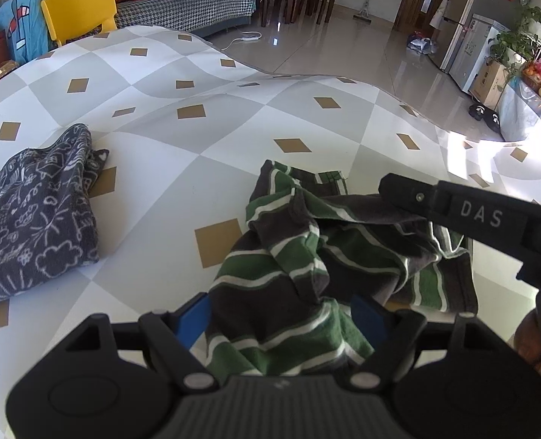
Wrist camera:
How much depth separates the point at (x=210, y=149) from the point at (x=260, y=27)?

About 1.517 metres.

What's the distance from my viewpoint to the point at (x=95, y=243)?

About 0.205 metres.

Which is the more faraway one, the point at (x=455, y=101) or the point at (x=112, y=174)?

The point at (x=455, y=101).

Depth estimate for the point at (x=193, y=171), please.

About 0.310 metres.

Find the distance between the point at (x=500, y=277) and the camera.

About 0.266 metres.

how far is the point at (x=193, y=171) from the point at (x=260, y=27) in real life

About 2.139 metres.

